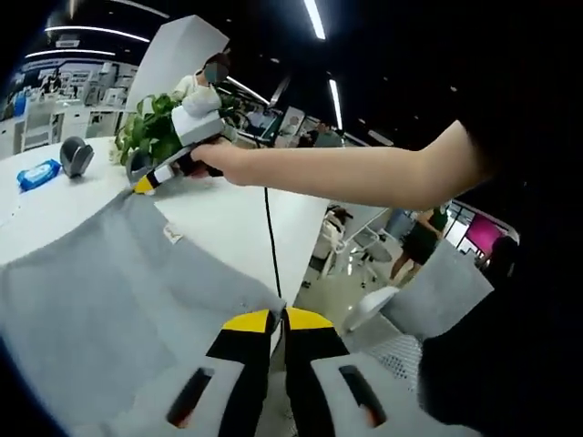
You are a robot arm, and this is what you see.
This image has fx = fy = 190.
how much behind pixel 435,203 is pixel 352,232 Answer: around 82.6 centimeters
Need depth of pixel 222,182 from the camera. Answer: around 73.4 centimeters
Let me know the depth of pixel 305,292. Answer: around 152.4 centimeters
